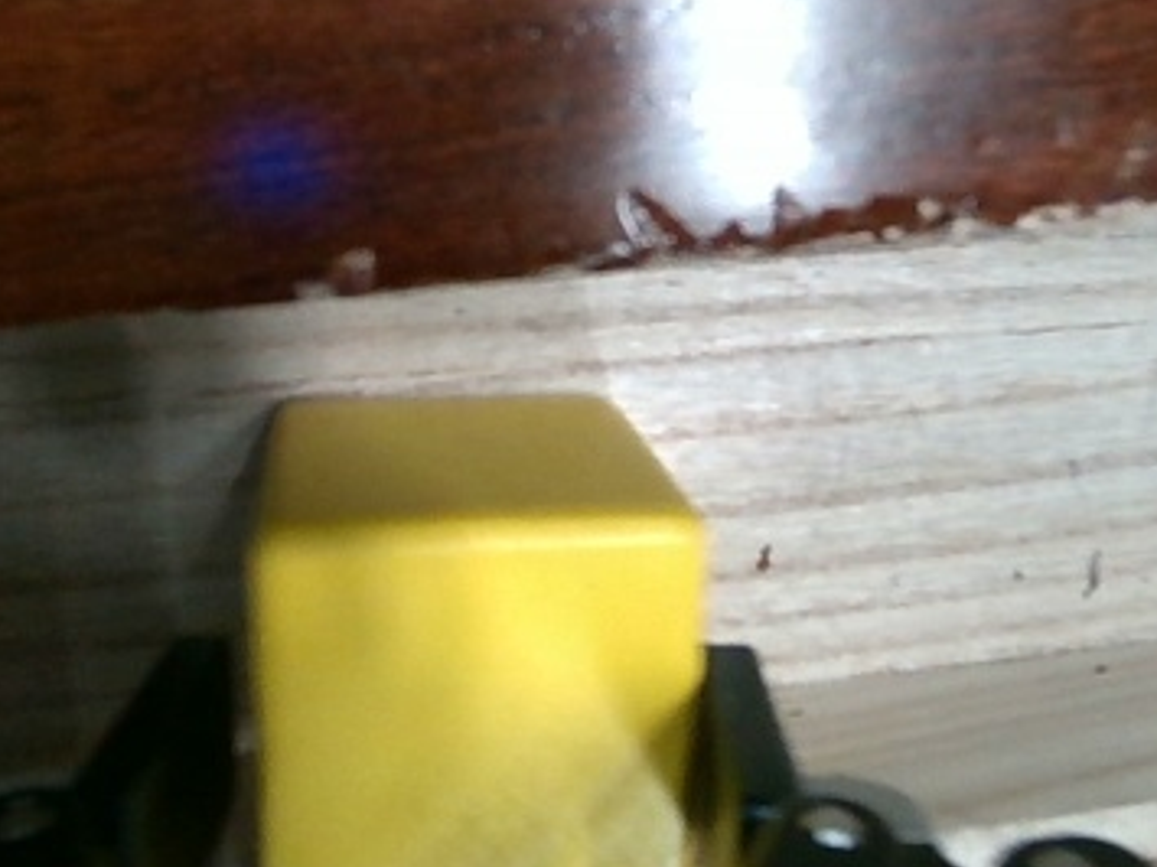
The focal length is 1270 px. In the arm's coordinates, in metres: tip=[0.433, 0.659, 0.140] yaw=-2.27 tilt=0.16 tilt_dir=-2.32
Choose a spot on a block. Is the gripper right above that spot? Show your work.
Block: pixel (477, 568)
Where the gripper would land: (472, 708)
Offset right in the picture ≈ -0.002 m
Offset up in the picture ≈ 0.030 m
Picture right, in the arm's axes = (cos(yaw), sin(yaw)) = (cos(-2.27), sin(-2.27)) = (-0.644, -0.765)
Picture up, in the arm's axes = (-sin(yaw), cos(yaw)) = (0.765, -0.644)
Move = offset right × picture right + offset up × picture up = -0.002 × (-0.644, -0.765) + 0.030 × (0.765, -0.644) = (0.024, -0.018) m
New position = tip + move = (0.433, 0.659) + (0.024, -0.018) = (0.457, 0.641) m
Length of the move = √(0.024² + (-0.018)²) = 0.030 m
Lined up (within 0.02 m)? 0.030 ≥ 0.02, so no
